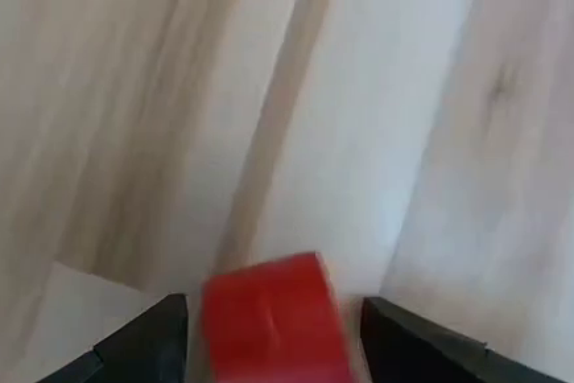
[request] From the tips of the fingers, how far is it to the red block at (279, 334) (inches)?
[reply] 0.6 inches
